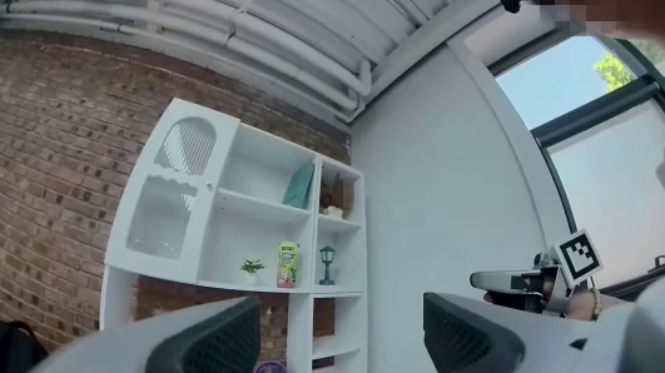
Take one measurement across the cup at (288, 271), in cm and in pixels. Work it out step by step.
Real size ≈ 17.7 cm
Edges: (287, 288), (290, 242)
Size in the image = √((290 − 287)² + (288 − 242)²) = 46 px
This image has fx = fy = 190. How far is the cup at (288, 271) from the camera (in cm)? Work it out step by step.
Depth = focal length × real size / size in the image = 190 × 17.7 / 46 = 73.1 cm
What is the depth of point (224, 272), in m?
0.71
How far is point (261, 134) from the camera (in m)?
0.78
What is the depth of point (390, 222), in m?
1.09
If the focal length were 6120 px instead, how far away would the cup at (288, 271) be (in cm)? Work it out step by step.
Depth = focal length × real size / size in the image = 6120 × 17.7 / 46 = 2354.9 cm
